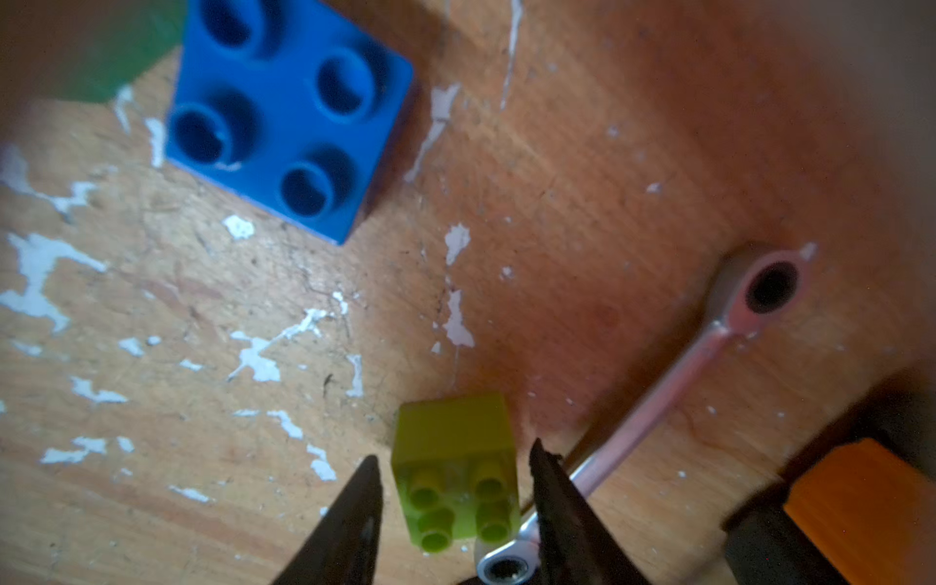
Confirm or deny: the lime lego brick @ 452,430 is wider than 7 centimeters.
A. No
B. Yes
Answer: A
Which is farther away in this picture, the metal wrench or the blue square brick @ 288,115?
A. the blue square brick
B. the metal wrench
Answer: B
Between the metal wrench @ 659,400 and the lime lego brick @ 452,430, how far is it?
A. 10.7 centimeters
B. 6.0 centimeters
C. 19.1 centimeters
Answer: B
